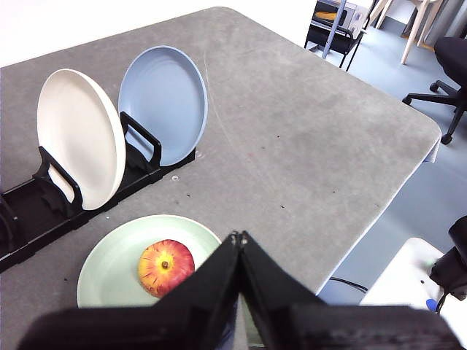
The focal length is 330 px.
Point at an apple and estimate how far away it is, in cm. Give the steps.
Position in the image: (166, 264)
Edge pixels: (141, 282), (186, 248)
Size in the image = √((186 − 141)² + (282 − 248)²) = 56 px
Actual size ≈ 7.0 cm
Depth = focal length × actual size ÷ size in the image = 330 × 7.0 ÷ 56 = 41.2 cm
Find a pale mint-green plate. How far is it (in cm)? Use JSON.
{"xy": [107, 281], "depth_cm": 46.1}
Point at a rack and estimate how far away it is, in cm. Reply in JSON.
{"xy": [38, 214], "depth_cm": 51.2}
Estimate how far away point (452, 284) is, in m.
0.494
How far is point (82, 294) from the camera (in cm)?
42.8
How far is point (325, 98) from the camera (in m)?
0.800
